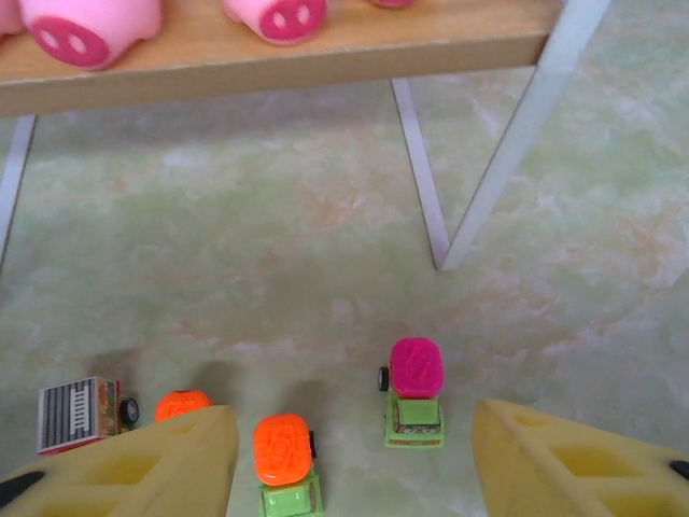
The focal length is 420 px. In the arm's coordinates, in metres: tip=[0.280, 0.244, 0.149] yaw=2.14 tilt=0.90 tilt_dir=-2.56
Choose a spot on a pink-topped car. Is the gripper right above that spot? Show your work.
Pink-topped car: at (415, 422)
Going straight down, the gripper lands at: (360, 449)
Gap right in the image ≈ 0.026 m
Gap up in the image ≈ 0.011 m
Image right, in the arm's axes = (cos(yaw), sin(yaw)) = (cos(2.14), sin(2.14)) = (-0.539, 0.842)
Image up, in the arm's axes = (-sin(yaw), cos(yaw)) = (-0.842, -0.539)
Move = gap right × image right + gap up × image up = 0.026 × (-0.539, 0.842) + 0.011 × (-0.842, -0.539) = (-0.023, 0.016) m
New position = tip + move = (0.280, 0.244) + (-0.023, 0.016) = (0.257, 0.260) m
Length of the move = √((-0.023)² + 0.016²) = 0.028 m
Lined up (within 0.02 m)? 0.028 ≥ 0.02, so no
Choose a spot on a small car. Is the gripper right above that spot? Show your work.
Small car: at (283, 438)
Going straight down, the gripper lands at: (360, 449)
Gap right in the image ≈ -0.034 m
Gap up in the image ≈ 0.004 m
Image right, in the arm's axes = (cos(yaw), sin(yaw)) = (cos(2.14), sin(2.14)) = (-0.539, 0.842)
Image up, in the arm's axes = (-sin(yaw), cos(yaw)) = (-0.842, -0.539)
Move = gap right × image right + gap up × image up = -0.034 × (-0.539, 0.842) + 0.004 × (-0.842, -0.539) = (0.015, -0.031) m
New position = tip + move = (0.280, 0.244) + (0.015, -0.031) = (0.295, 0.213) m
Length of the move = √(0.015² + (-0.031)²) = 0.034 m
Lined up (within 0.02 m)? 0.034 ≥ 0.02, so no
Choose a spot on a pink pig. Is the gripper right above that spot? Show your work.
Pink pig: at (84, 32)
Going straight down, the gripper lands at: (360, 449)
Gap right in the image ≈ -0.060 m
Gap up in the image ≈ 0.082 m
Image right, in the arm's axes = (cos(yaw), sin(yaw)) = (cos(2.14), sin(2.14)) = (-0.539, 0.842)
Image up, in the arm's axes = (-sin(yaw), cos(yaw)) = (-0.842, -0.539)
Move = gap right × image right + gap up × image up = -0.060 × (-0.539, 0.842) + 0.082 × (-0.842, -0.539) = (-0.037, -0.095) m
New position = tip + move = (0.280, 0.244) + (-0.037, -0.095) = (0.243, 0.149) m
Length of the move = √((-0.037)² + (-0.095)²) = 0.102 m
Lined up (within 0.02 m)? 0.102 ≥ 0.02, so no
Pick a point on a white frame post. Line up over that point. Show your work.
White frame post: at (577, 24)
Going straight down, the gripper lands at: (360, 449)
Gap right in the image ≈ 0.061 m
Gap up in the image ≈ 0.094 m
Image right, in the arm's axes = (cos(yaw), sin(yaw)) = (cos(2.14), sin(2.14)) = (-0.539, 0.842)
Image up, in the arm's axes = (-sin(yaw), cos(yaw)) = (-0.842, -0.539)
Move = gap right × image right + gap up × image up = 0.061 × (-0.539, 0.842) + 0.094 × (-0.842, -0.539) = (-0.112, 0.001) m
New position = tip + move = (0.280, 0.244) + (-0.112, 0.001) = (0.168, 0.245) m
Length of the move = √((-0.112)² + 0.001²) = 0.112 m
Already lined up (within 0.02 m)? 0.112 ≥ 0.02, so no
